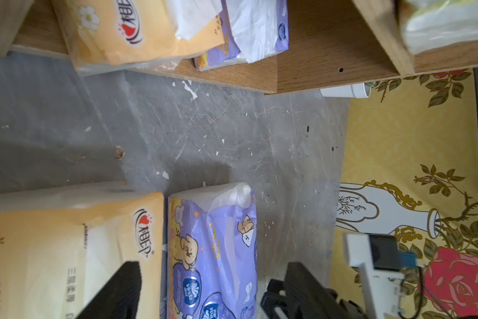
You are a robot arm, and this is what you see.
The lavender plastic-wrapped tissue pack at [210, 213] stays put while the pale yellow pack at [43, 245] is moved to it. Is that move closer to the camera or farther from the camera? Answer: Farther.
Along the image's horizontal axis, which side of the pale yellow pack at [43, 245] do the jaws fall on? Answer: Right.
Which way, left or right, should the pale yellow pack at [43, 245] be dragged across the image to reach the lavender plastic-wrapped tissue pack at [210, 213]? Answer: Right.
